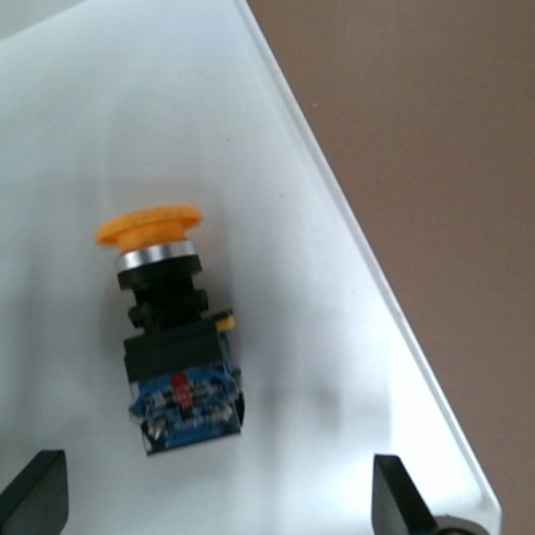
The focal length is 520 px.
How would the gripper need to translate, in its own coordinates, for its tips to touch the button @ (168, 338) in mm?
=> left: 22 millimeters, then up: 35 millimeters, then forward: 30 millimeters
